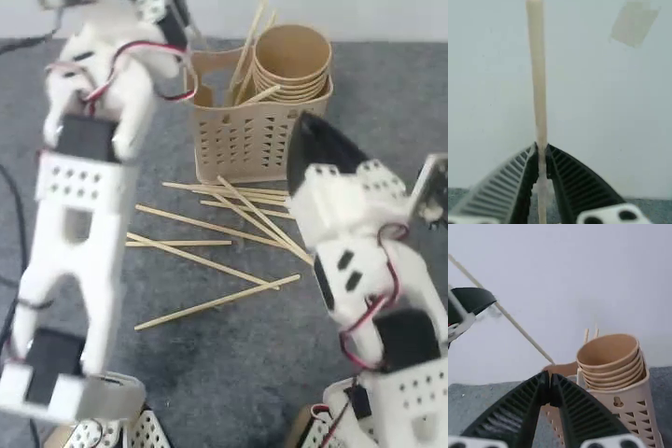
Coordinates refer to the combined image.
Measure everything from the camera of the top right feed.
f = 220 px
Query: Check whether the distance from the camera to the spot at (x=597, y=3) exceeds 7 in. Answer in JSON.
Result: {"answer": true}
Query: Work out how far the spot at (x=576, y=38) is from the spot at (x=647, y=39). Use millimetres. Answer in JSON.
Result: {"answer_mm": 114}
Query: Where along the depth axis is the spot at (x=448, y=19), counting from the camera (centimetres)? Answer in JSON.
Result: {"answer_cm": 31.1}
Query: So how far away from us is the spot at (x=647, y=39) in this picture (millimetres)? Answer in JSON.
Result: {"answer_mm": 352}
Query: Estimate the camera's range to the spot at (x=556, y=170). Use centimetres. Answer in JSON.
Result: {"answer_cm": 10.2}
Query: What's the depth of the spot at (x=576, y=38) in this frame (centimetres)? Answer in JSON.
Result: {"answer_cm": 34.3}
